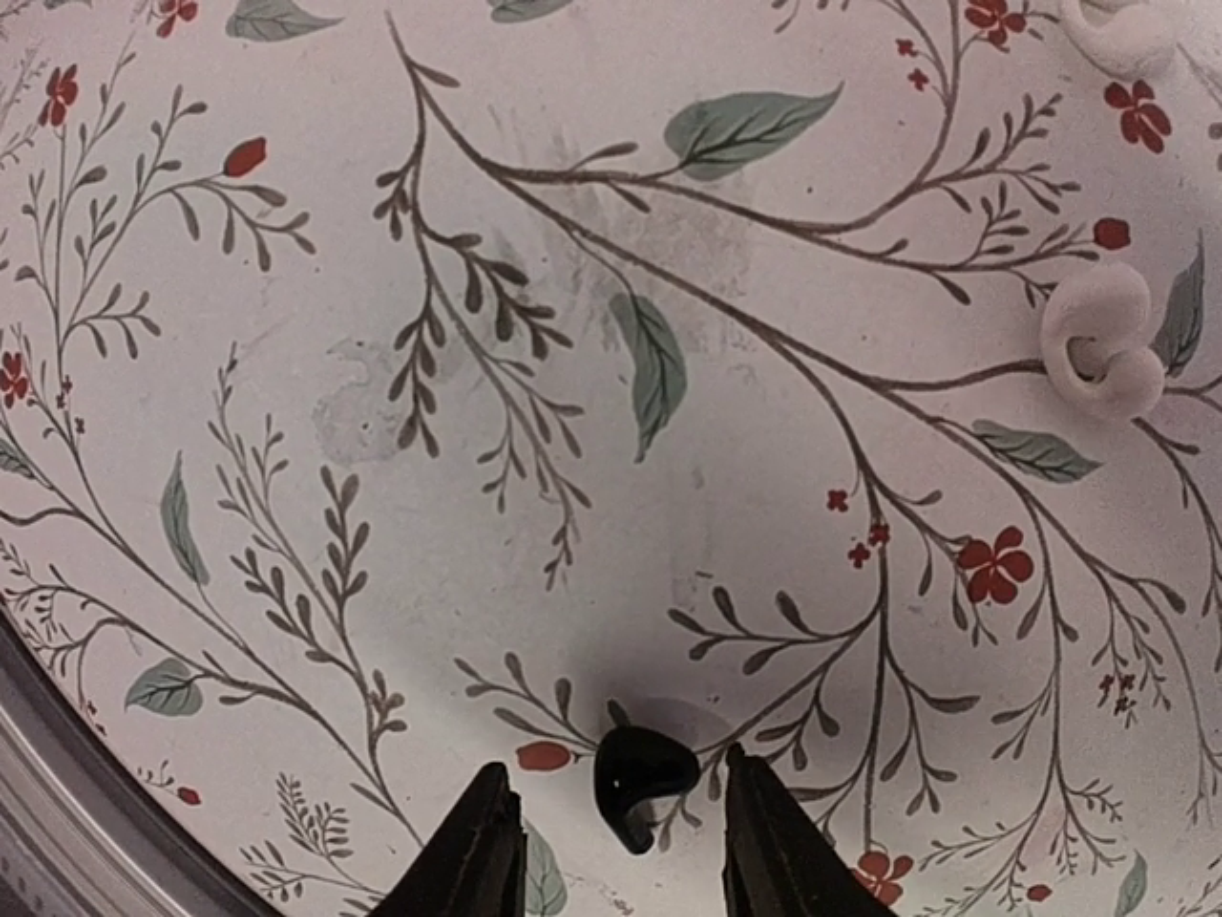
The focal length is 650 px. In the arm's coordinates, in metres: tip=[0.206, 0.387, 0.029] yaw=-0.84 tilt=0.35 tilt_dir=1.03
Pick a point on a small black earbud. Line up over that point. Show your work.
Small black earbud: pixel (642, 765)
Going straight down, the gripper lands at: (629, 744)
Offset right in the picture ≈ 0.002 m
Offset up in the picture ≈ -0.003 m
Picture right, in the arm's axes = (cos(yaw), sin(yaw)) = (cos(-0.84), sin(-0.84)) = (0.667, -0.745)
Picture up, in the arm's axes = (-sin(yaw), cos(yaw)) = (0.745, 0.667)
Move = offset right * picture right + offset up * picture up = 0.002 * (0.667, -0.745) + (-0.003) * (0.745, 0.667) = (-0.001, -0.003) m
Target = tip + move = (0.206, 0.387) + (-0.001, -0.003) = (0.205, 0.384) m
Distance to move = sqrt((-0.001)^2 + (-0.003)^2) = 0.003 m
Lined up before the move (within 0.02 m)? 0.003 < 0.02, so yes
